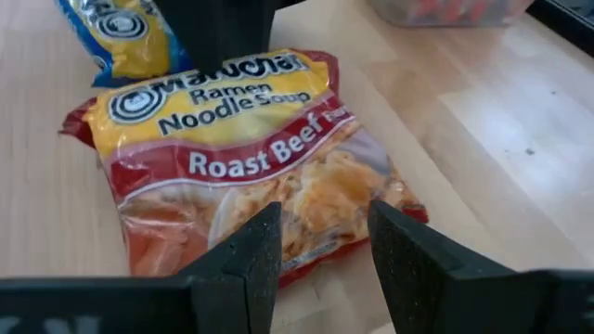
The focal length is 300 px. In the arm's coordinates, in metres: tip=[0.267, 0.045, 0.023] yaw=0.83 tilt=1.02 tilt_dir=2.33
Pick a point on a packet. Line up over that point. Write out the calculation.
Packet: pixel (225, 142)
Going straight down, the gripper lands at: (323, 225)
Offset right in the image ~ -0.040 m
Offset up in the image ~ 0.031 m
Image right, in the arm's axes = (cos(yaw), sin(yaw)) = (cos(0.83), sin(0.83)) = (0.675, 0.738)
Image up, in the arm's axes = (-sin(yaw), cos(yaw)) = (-0.738, 0.675)
Move = offset right * image right + offset up * image up = -0.040 * (0.675, 0.738) + 0.031 * (-0.738, 0.675) = (-0.050, -0.009) m
Goal = tip + move = (0.267, 0.045) + (-0.050, -0.009) = (0.217, 0.036) m
Length of the move = sqrt((-0.050)**2 + (-0.009)**2) = 0.051 m
Lined up to begin with (within 0.02 m)? 0.051 >= 0.02, so no
